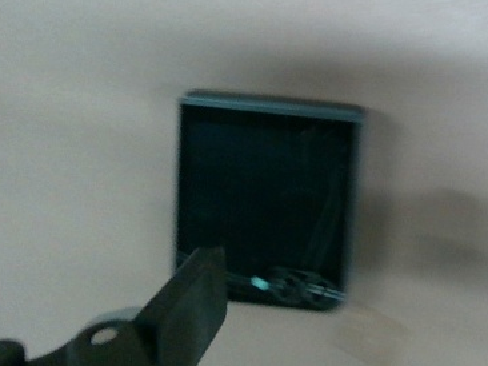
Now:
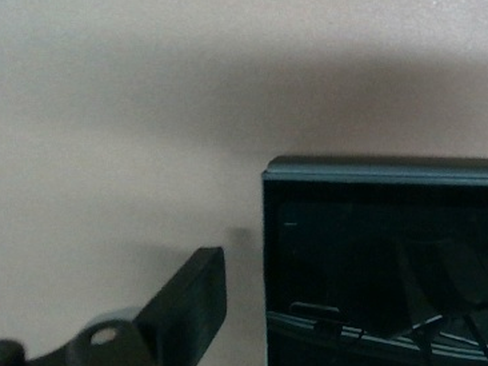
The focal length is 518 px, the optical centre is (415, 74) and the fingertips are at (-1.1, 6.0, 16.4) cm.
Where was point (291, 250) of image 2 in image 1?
[197, 157]
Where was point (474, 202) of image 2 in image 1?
[328, 129]
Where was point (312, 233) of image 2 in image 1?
[215, 148]
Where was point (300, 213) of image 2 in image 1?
[207, 132]
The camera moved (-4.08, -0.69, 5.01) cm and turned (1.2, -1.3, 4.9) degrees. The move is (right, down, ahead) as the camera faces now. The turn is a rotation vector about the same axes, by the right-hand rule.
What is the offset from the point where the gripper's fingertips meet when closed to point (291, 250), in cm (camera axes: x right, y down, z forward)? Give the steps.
In image 1: (197, 157)
Lens distortion: small
Without the rotation = (197, 157) rotated by (-1.2, 1.3, -4.9) degrees = (218, 185)
Shift in x = 218 - 291 = -73 px
Pixels from centre = 218 - 415 = -197 px
Depth = (focal length · move right - pixels from centre · move ahead) / shift = (518 · (-4.08) - (-197) · 5.01) / (-73) = (-2113.44 - (-986.97)) / (-73) = -1126.47 / (-73) = 15.4 cm
Right of the camera = (x - centre x) · depth / focal length = (291 - 415) · 15.4 / 518 = -3.7 cm
Down from the camera = (y - centre y) · depth / focal length = (250 - 74) · 15.4 / 518 = 5.2 cm
Offset = (right, down, depth) - fingertips = (-3.7, 5.2, 15.4) - (-1.1, 6.0, 16.4) = (-2.6, -0.8, -1.0) cm
Between the fingers? maybe
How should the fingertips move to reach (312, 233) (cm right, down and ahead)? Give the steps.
In image 1: (215, 148)
Lens distortion: small
Without the rotation = (215, 148) rotated by (-1.2, 1.3, -4.9) degrees = (235, 175)
Shift in x = 235 - 312 = -77 px
Pixels from centre = 235 - 415 = -180 px
Depth = (focal length · move right - pixels from centre · move ahead) / shift = (518 · (-4.08) - (-180) · 5.01) / (-77) = (-2113.44 - (-901.8)) / (-77) = -1211.64 / (-77) = 15.7 cm
Right of the camera = (x - centre x) · depth / focal length = (312 - 415) · 15.7 / 518 = -3.1 cm
Down from the camera = (y - centre y) · depth / focal length = (233 - 74) · 15.7 / 518 = 4.8 cm
Offset = (right, down, depth) - fingertips = (-3.1, 4.8, 15.7) - (-1.1, 6.0, 16.4) = (-2.0, -1.2, -0.7) cm
Between the fingers? maybe
